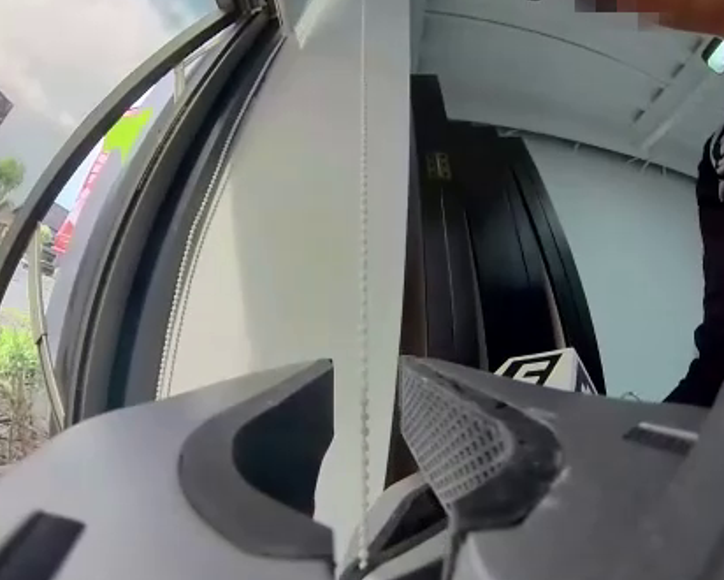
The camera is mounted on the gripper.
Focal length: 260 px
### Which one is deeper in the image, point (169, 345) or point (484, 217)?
point (484, 217)

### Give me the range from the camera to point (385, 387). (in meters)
roughly 0.247 metres

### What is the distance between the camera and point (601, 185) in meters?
roughly 1.376 metres

